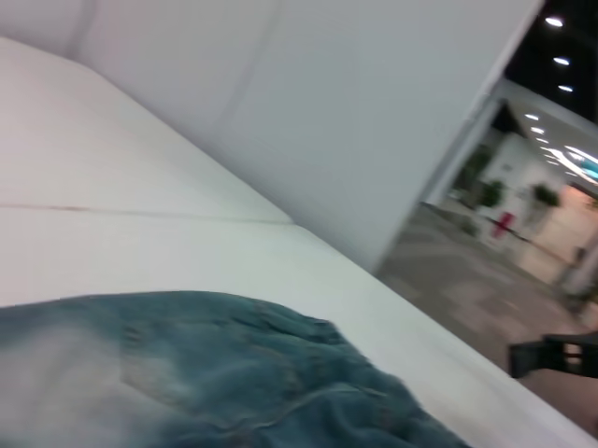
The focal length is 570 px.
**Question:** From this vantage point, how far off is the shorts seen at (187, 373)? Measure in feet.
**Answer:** 1.3

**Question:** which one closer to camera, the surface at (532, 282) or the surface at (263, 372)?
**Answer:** surface at (263, 372)

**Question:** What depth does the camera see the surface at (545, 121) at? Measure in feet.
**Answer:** 17.4

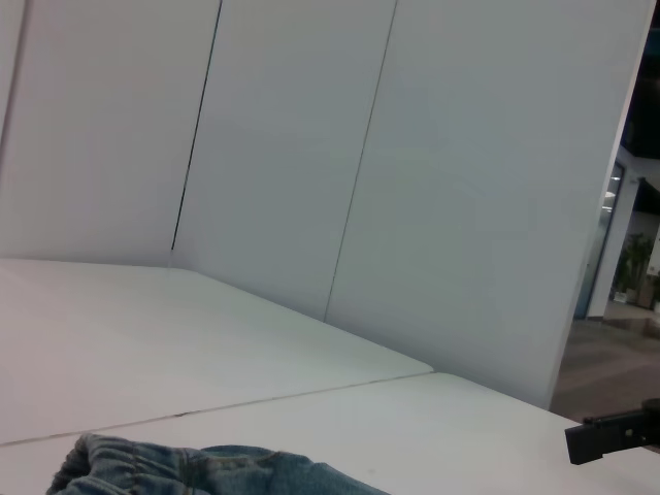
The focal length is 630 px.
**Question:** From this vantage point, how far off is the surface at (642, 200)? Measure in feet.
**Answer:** 15.3

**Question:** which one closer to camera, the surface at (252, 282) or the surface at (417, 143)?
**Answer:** surface at (417, 143)

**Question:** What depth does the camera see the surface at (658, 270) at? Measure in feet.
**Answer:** 14.9

